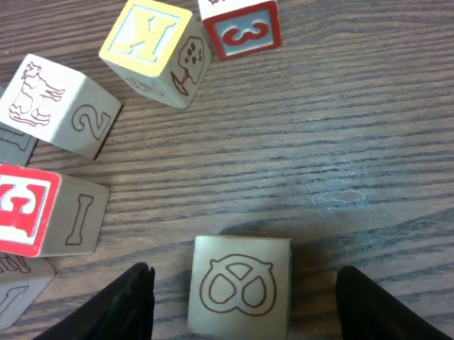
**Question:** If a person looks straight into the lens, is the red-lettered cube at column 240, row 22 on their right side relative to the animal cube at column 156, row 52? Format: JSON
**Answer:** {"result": "no"}

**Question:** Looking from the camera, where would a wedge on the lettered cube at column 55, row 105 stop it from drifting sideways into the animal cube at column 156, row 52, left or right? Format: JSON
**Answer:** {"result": "right"}

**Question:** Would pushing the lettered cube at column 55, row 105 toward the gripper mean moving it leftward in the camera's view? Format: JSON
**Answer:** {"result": "no"}

